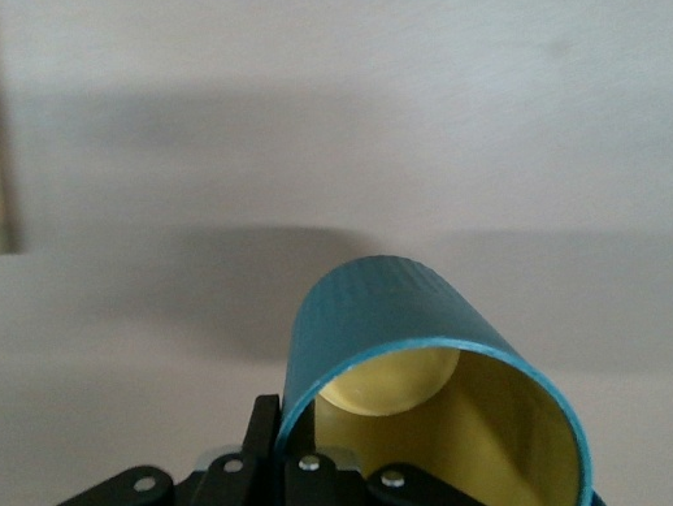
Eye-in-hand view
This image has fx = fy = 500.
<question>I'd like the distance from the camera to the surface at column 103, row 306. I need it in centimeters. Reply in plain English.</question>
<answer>The distance between the lens and the surface at column 103, row 306 is 29.2 cm.</answer>
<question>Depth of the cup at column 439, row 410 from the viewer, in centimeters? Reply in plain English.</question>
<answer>The range from the camera to the cup at column 439, row 410 is 21.0 cm.</answer>
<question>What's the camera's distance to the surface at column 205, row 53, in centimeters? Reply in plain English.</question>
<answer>Measured from the camera, the surface at column 205, row 53 is 24.8 cm away.</answer>
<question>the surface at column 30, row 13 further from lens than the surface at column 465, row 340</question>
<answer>Yes.</answer>
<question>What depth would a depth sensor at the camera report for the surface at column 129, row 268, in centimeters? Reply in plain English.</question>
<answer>The picture puts the surface at column 129, row 268 at a depth of 28.4 cm.</answer>
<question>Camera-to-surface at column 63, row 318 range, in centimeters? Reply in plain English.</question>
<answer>The surface at column 63, row 318 lies at roughly 29.6 cm from the camera.</answer>
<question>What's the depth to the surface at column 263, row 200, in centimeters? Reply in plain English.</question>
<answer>The distance between the lens and the surface at column 263, row 200 is 27.0 cm.</answer>
